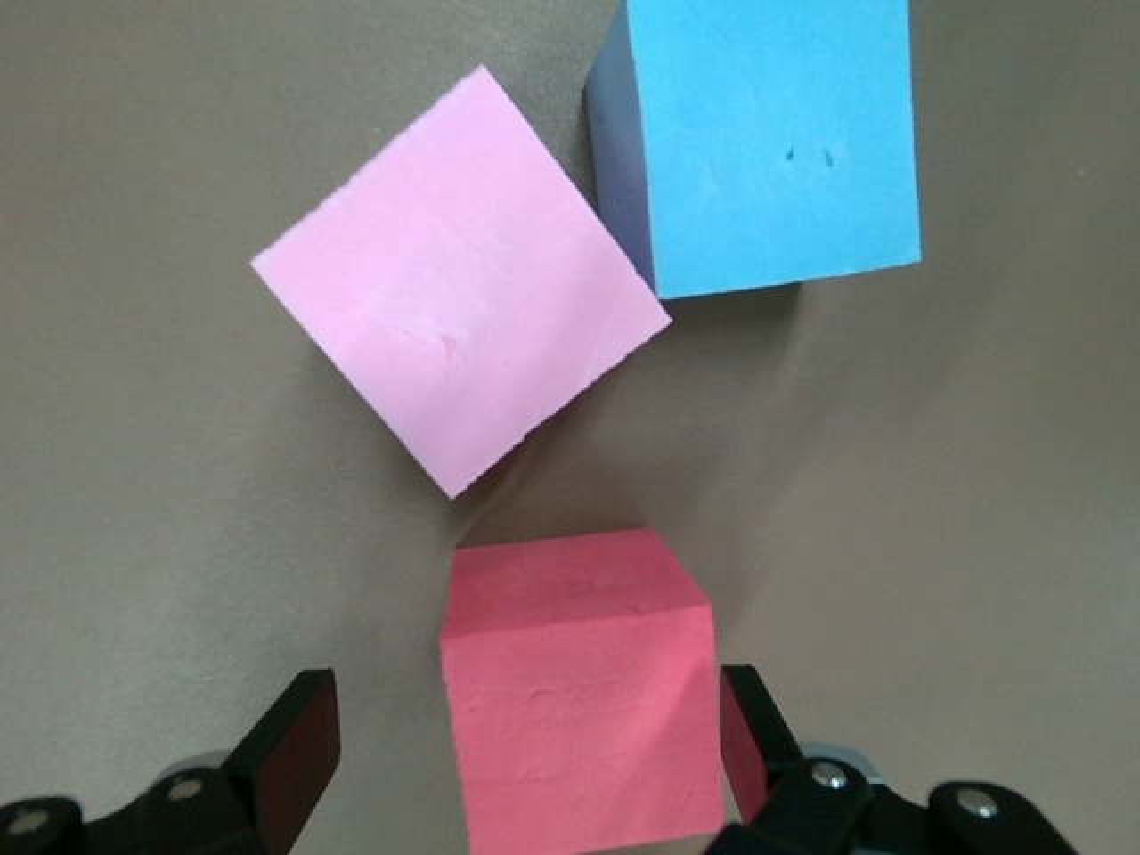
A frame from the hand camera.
I'd like to know the width of the tilted pink block located at (460, 300). Answer in m. Just the number. 0.059
Estimate the distance between the camera and the tilted pink block located at (460, 300). Answer in m. Just the number. 0.138
For this image, determine the depth of the red block located at (579, 688). Answer in m. Just the number. 0.157
